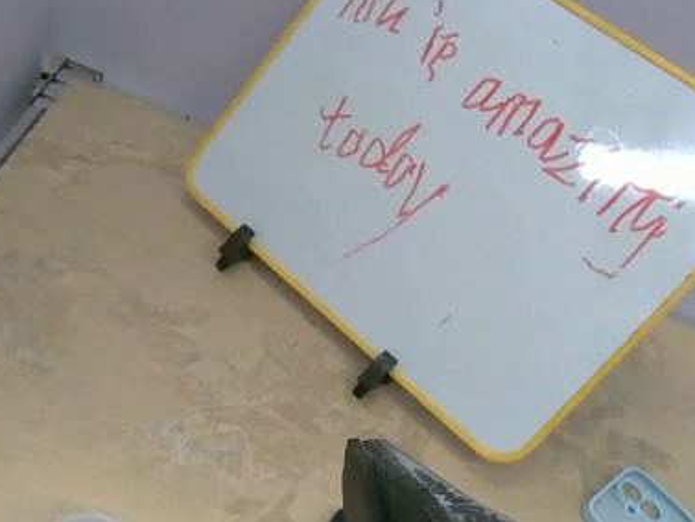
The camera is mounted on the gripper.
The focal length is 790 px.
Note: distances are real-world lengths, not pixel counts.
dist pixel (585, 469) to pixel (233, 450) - 0.283 m
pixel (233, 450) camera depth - 0.523 m
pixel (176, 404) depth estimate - 0.530 m
